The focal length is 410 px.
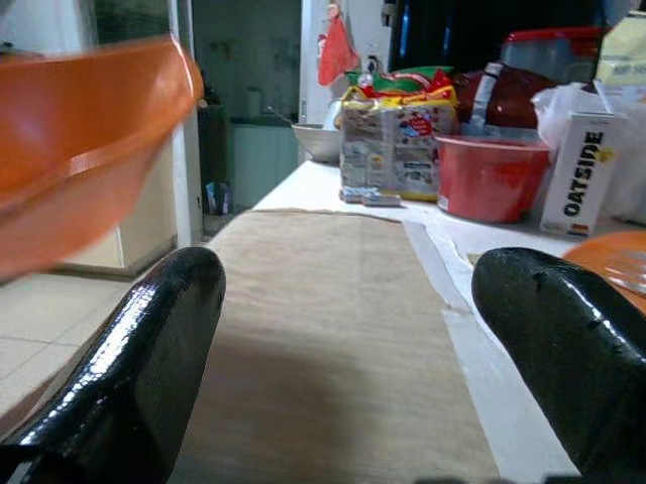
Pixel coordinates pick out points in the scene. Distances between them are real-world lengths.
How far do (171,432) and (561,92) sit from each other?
0.450 meters

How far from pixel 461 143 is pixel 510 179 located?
6.2 cm

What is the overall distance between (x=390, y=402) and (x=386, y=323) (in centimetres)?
6.5

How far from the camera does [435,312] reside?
0.241 metres

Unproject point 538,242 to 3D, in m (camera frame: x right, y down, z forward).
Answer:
(0.207, 0.004, 0.388)

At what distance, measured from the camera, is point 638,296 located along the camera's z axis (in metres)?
0.262

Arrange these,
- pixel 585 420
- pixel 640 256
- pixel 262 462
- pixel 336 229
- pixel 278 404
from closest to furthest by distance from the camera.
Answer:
pixel 585 420, pixel 262 462, pixel 278 404, pixel 640 256, pixel 336 229

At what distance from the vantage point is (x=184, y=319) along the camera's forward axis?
74mm

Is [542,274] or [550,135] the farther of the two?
[550,135]

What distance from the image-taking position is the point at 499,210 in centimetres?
43.3

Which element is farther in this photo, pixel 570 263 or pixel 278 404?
pixel 278 404

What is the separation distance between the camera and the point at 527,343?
0.272 feet

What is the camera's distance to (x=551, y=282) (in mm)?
75

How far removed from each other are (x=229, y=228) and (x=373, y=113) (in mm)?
257

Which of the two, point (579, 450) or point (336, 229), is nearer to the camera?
point (579, 450)

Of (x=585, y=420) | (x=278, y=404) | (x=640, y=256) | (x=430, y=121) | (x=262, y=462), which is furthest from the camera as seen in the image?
(x=430, y=121)

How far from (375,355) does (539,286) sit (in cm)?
12.7

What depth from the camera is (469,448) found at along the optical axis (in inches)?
5.62

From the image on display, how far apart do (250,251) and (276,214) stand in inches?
4.57

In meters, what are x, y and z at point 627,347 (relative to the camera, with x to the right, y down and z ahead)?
(0.045, 0.016, 0.060)

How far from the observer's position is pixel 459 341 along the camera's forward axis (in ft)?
0.691

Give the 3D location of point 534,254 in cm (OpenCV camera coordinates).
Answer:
(4.5, 0.4, 8.6)

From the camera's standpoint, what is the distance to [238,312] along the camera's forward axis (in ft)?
0.745
